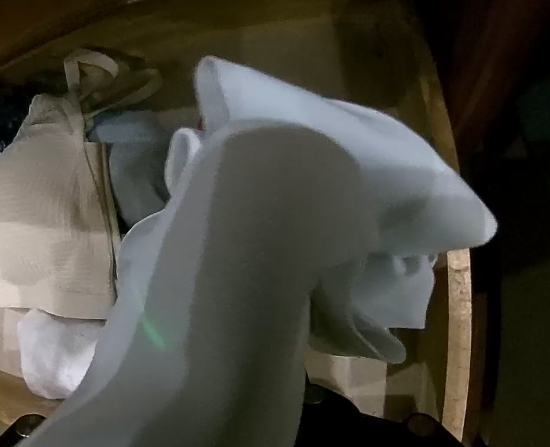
### what is distance between pixel <123, 2> and the beige bra at <44, 221>
It comes to 14.5 cm.

### Estimate depth: the beige bra at <44, 221>.
18.8 cm from the camera.

### How much more distant from the viewpoint is pixel <39, 68> than pixel <193, 365>?
Roughly 19.0 cm farther from the camera.

### What's the camera depth reading for pixel <260, 305>?
Somewhere near 7.1 cm.

### what depth is pixel <216, 198> at
6.9 cm or so.

